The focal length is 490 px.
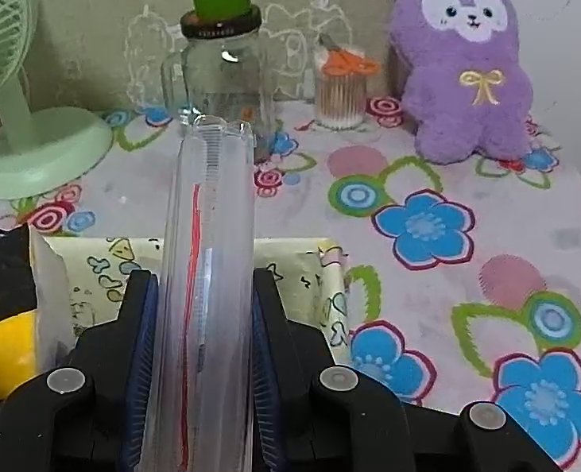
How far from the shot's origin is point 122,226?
39.3cm

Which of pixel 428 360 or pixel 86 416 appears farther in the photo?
pixel 428 360

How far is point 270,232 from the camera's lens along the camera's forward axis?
384 mm

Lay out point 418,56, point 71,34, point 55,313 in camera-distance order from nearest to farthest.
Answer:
1. point 55,313
2. point 418,56
3. point 71,34

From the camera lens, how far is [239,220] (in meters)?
0.109

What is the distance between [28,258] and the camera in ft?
0.378

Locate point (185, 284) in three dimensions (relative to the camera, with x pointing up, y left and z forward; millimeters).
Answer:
(-11, 23, 109)

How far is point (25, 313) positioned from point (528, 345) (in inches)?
11.40

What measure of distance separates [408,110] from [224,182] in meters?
0.378

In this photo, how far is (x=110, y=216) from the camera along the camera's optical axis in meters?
0.404

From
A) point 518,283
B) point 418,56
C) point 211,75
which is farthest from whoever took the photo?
point 418,56

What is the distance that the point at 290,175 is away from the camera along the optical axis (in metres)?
0.441

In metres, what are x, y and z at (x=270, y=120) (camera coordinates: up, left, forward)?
(0.107, 0.018, 0.448)

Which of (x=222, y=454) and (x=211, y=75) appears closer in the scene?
(x=222, y=454)

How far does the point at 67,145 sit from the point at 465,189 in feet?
1.288

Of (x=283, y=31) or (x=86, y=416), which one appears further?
(x=283, y=31)

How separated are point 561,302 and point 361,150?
0.790 feet

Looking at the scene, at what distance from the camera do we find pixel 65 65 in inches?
20.76

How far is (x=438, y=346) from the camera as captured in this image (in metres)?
0.294

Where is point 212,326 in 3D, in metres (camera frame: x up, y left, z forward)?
(-0.020, 0.017, 0.106)

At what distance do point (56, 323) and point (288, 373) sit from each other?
0.067m

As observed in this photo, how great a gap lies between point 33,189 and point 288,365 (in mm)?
430

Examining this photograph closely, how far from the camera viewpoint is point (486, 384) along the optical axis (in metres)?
0.269
